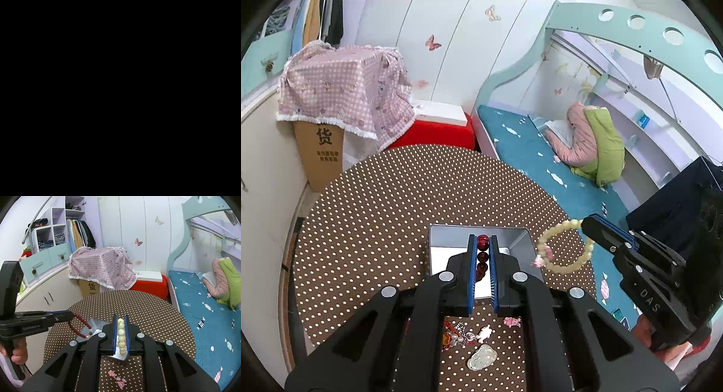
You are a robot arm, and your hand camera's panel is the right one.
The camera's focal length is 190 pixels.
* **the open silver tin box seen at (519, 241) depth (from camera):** 0.279 m
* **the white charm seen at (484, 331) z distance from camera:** 0.196 m
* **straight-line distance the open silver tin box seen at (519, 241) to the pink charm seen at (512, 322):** 0.127 m
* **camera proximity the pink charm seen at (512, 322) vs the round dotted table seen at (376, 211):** the pink charm
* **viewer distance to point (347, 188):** 0.271 m
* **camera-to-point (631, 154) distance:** 1.148 m
